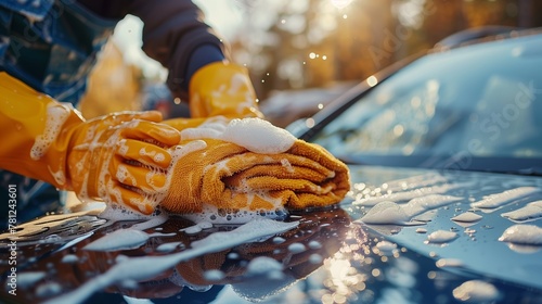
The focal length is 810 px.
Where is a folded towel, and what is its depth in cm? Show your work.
Pixel: (252, 171)
Opposite edges: (173, 168), (347, 173)
Apparent span = sqrt((347 - 173)**2 + (173 - 168)**2) = 174 px
True span ~ 22.0 cm
Depth = focal length * true span / apparent span = 810 * 22.0 / 174 = 102.4 cm
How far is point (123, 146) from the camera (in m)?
1.05
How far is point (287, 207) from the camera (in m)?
1.05
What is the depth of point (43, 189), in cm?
143.5
